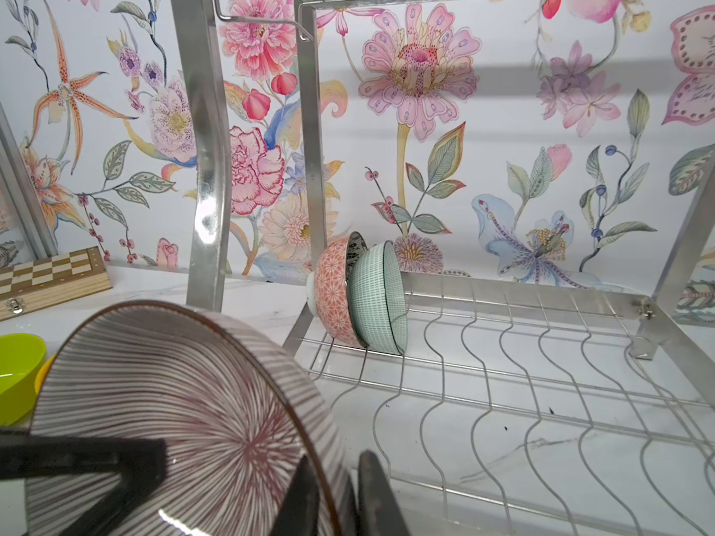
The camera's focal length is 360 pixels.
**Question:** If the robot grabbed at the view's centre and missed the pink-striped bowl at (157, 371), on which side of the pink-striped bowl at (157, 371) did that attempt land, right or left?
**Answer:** right

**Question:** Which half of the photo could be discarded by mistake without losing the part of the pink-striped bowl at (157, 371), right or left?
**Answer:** right

